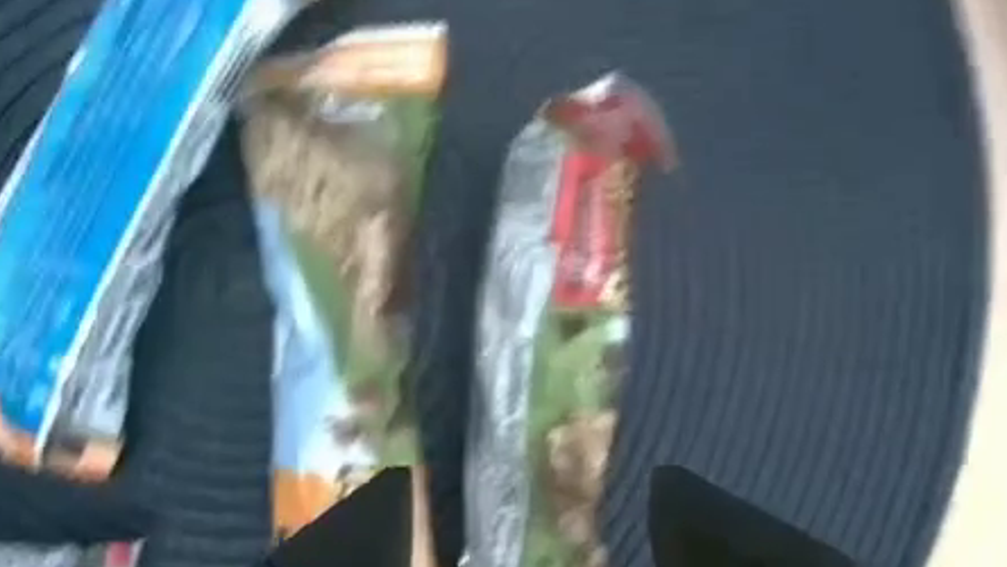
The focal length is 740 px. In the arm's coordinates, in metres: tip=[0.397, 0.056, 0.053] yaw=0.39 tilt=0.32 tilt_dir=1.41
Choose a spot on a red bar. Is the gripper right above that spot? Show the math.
Red bar: at (554, 366)
Going straight down, the gripper lands at: (480, 443)
Offset right in the image ≈ 0.014 m
Offset up in the image ≈ 0.016 m
Image right, in the arm's axes = (cos(yaw), sin(yaw)) = (cos(0.39), sin(0.39)) = (0.925, 0.380)
Image up, in the arm's axes = (-sin(yaw), cos(yaw)) = (-0.380, 0.925)
Move = offset right * image right + offset up * image up = 0.014 * (0.925, 0.380) + 0.016 * (-0.380, 0.925) = (0.007, 0.020) m
Target = tip + move = (0.397, 0.056) + (0.007, 0.020) = (0.404, 0.076) m
Length of the move = sqrt(0.007^2 + 0.020^2) = 0.021 m
Lined up (within 0.02 m)? 0.021 >= 0.02, so no
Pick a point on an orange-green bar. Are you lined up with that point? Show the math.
Orange-green bar: at (341, 298)
Going straight down, the gripper lands at: (480, 443)
Offset right in the image ≈ -0.028 m
Offset up in the image ≈ 0.029 m
Image right, in the arm's axes = (cos(yaw), sin(yaw)) = (cos(0.39), sin(0.39)) = (0.925, 0.380)
Image up, in the arm's axes = (-sin(yaw), cos(yaw)) = (-0.380, 0.925)
Move = offset right * image right + offset up * image up = -0.028 * (0.925, 0.380) + 0.029 * (-0.380, 0.925) = (-0.037, 0.016) m
Target = tip + move = (0.397, 0.056) + (-0.037, 0.016) = (0.360, 0.072) m
Length of the move = sqrt((-0.037)^2 + 0.016^2) = 0.040 m
Lined up (within 0.02 m)? 0.040 >= 0.02, so no
